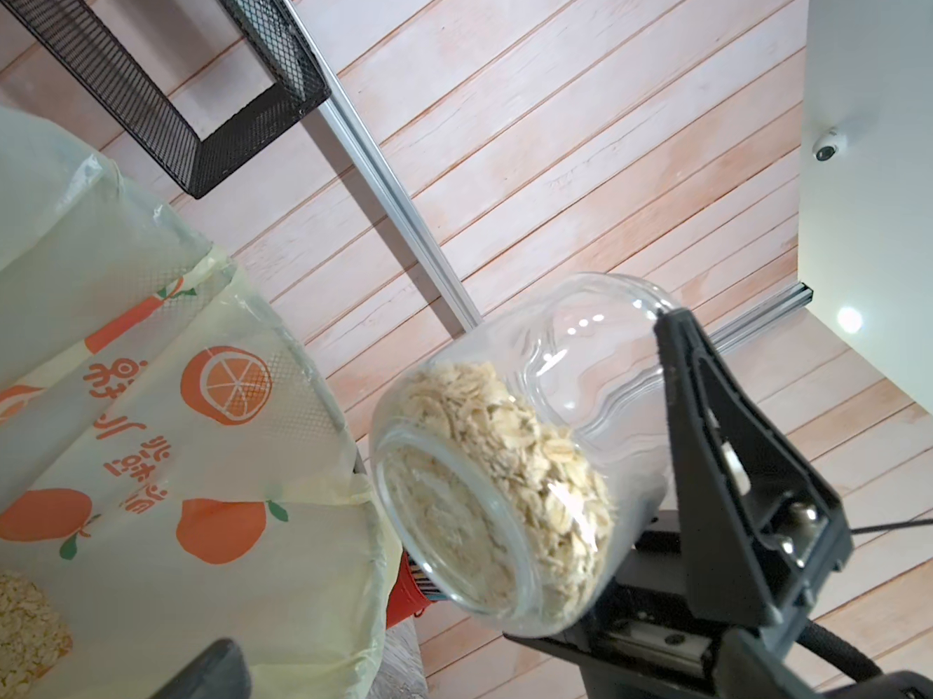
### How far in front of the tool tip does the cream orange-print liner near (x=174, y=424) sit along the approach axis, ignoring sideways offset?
~18.7 cm

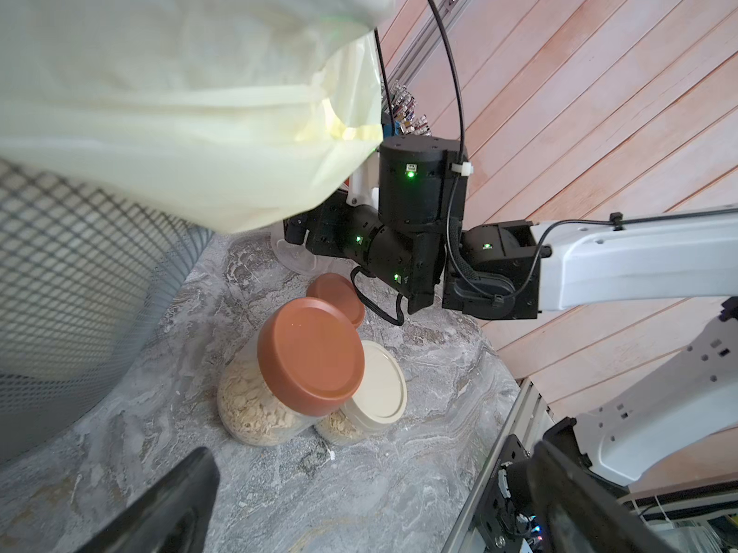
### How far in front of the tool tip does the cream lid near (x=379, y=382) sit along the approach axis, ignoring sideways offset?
~16.4 cm

